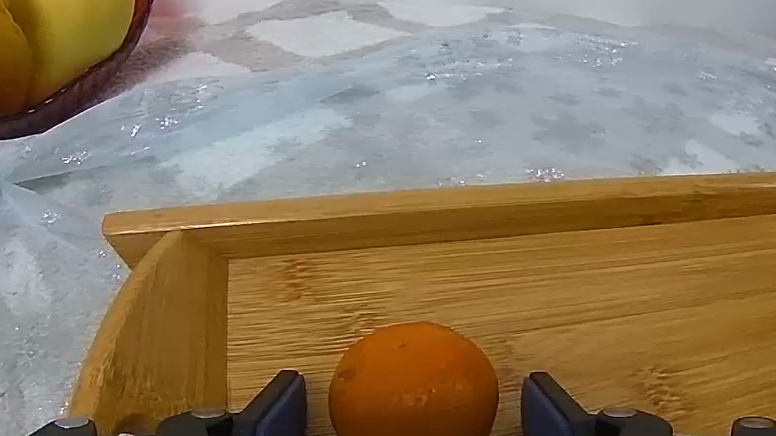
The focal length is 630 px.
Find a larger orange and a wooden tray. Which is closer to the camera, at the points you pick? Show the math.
Larger orange: pixel (413, 394), depth ≈ 13.7 cm
Wooden tray: pixel (692, 300), depth ≈ 21.0 cm
Compare the depths: 13.7 < 21.0
Closer: larger orange
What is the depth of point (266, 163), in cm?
27.0
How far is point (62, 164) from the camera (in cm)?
24.0
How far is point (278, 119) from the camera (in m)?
0.298
